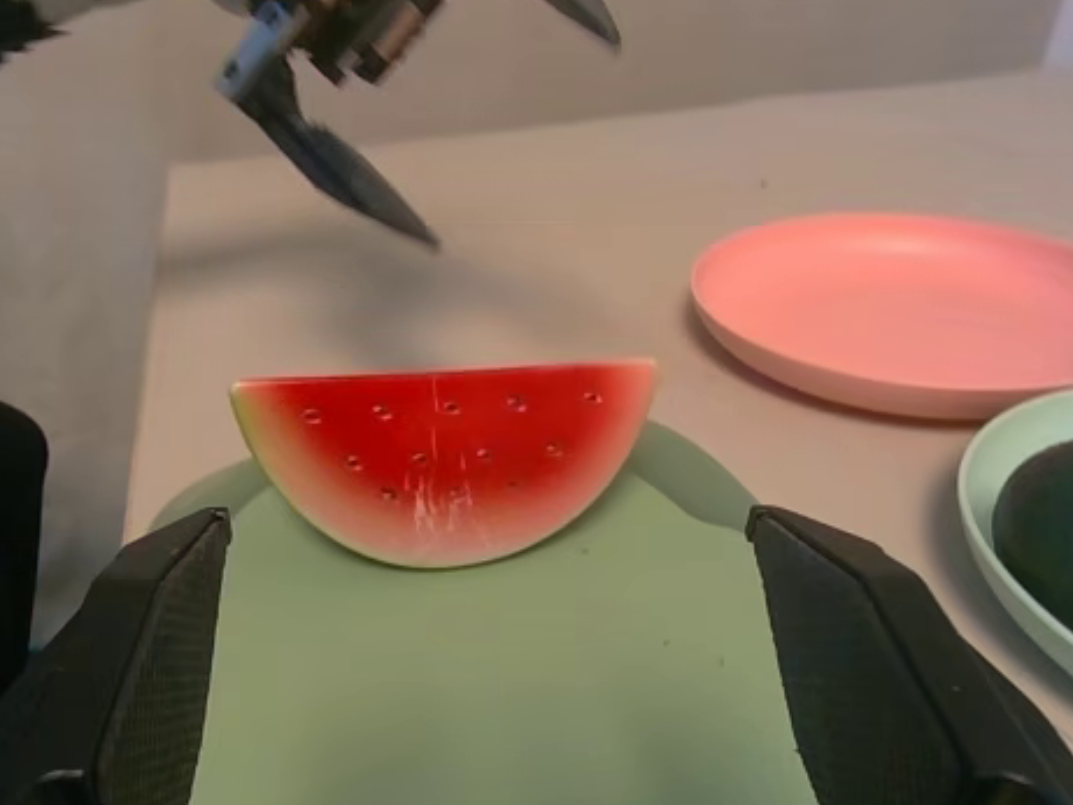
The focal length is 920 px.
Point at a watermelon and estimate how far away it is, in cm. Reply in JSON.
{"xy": [448, 454], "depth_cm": 29.8}
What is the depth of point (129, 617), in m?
0.098
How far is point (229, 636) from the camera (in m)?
0.282
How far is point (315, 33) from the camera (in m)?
0.305
